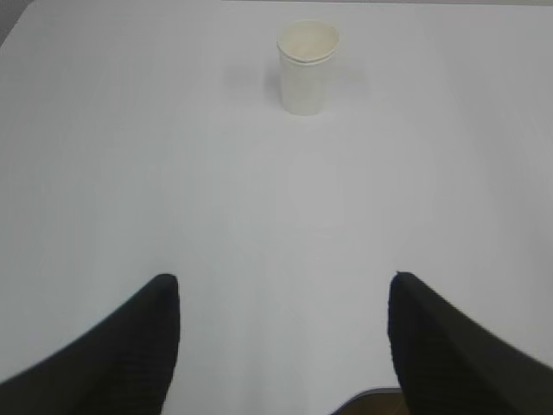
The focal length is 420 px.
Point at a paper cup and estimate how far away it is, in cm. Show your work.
Pixel: (308, 43)
Edge pixels: (291, 112), (313, 20)
Size in pixels = sqrt((313 - 291)^2 + (112 - 20)^2) = 95 px
Actual size: about 10.5 cm
Depth = focal length * actual size / size in pixels = 420 * 10.5 / 95 = 46.4 cm
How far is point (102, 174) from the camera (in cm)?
45.3
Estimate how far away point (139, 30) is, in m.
0.613
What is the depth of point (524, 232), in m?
0.414
